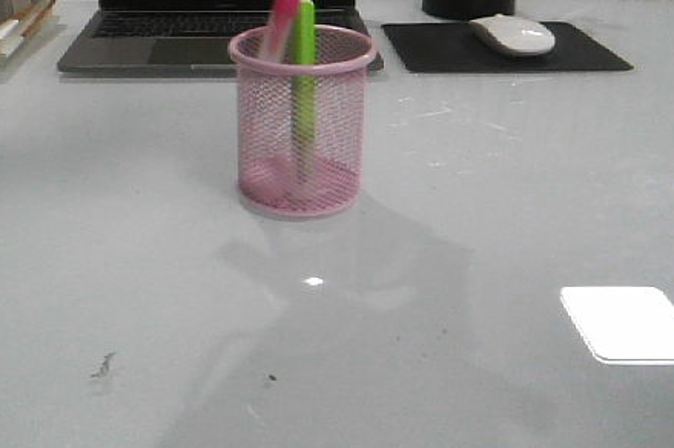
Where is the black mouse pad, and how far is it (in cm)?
(488, 43), 74.1 cm
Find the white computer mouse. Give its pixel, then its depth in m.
(519, 36), 0.731 m
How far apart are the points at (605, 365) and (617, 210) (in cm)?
15.8
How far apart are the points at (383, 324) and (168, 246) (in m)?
0.136
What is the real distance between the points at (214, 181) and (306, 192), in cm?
8.7
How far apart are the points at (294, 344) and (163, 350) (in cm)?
6.2
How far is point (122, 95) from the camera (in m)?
0.663
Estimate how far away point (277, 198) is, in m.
0.459
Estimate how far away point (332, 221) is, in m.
0.460
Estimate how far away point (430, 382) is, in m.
0.336
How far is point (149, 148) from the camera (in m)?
0.565
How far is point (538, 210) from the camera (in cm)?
47.3
